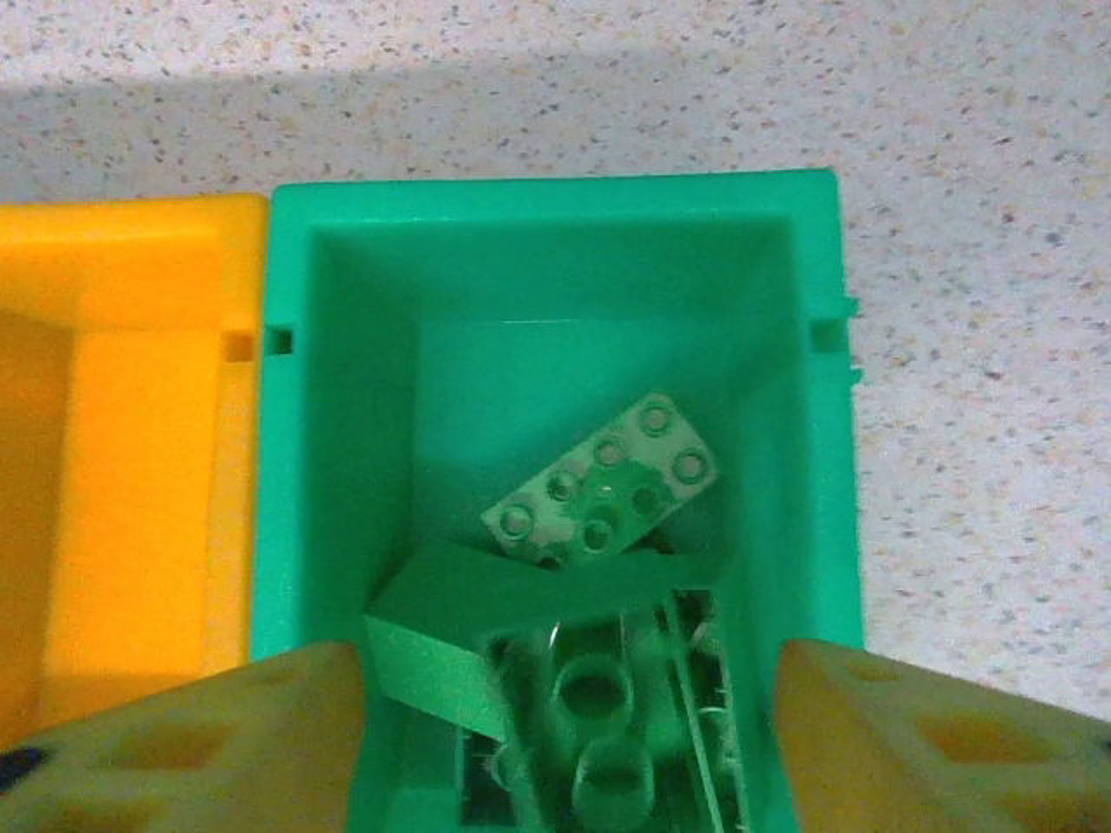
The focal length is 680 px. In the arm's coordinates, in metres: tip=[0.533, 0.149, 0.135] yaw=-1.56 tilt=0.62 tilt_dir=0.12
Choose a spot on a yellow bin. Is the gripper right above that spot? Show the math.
Yellow bin: pixel (129, 299)
Going straight down, the gripper lands at: (589, 617)
Gap right in the image ≈ -0.128 m
Gap up in the image ≈ 0.085 m
Image right, in the arm's axes = (cos(yaw), sin(yaw)) = (cos(-1.56), sin(-1.56)) = (0.011, -1.000)
Image up, in the arm's axes = (-sin(yaw), cos(yaw)) = (1.000, 0.011)
Move = gap right × image right + gap up × image up = -0.128 × (0.011, -1.000) + 0.085 × (1.000, 0.011) = (0.084, 0.129) m
Target = tip + move = (0.533, 0.149) + (0.084, 0.129) = (0.617, 0.278) m
Length of the move = √(0.084² + 0.129²) = 0.154 m
Lined up (within 0.02 m)? 0.154 ≥ 0.02, so no
